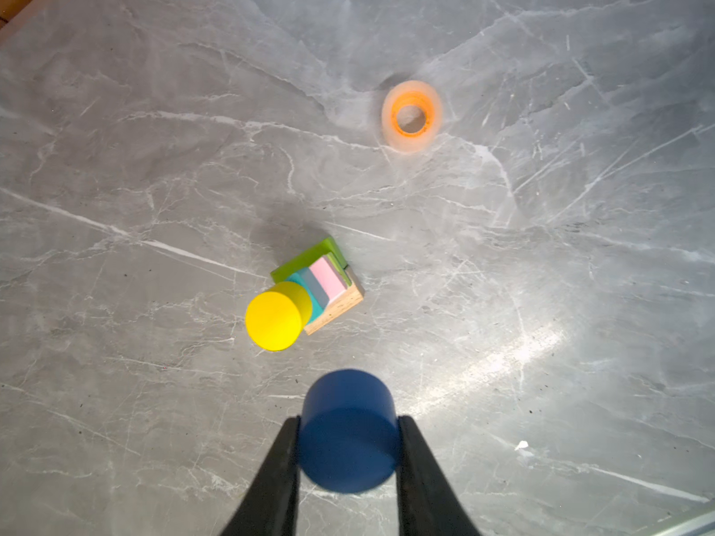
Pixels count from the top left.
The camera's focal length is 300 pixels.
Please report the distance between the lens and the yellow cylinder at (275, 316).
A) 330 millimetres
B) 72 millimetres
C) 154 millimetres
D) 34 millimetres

C)

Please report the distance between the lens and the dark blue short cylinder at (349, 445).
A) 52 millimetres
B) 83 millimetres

B)

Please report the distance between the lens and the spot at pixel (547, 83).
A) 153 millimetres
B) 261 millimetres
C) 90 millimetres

B)

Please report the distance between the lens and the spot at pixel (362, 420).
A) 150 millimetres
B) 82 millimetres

B)

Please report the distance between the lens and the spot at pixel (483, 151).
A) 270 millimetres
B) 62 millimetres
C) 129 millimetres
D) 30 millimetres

A)

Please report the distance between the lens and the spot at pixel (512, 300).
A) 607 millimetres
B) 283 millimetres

B)

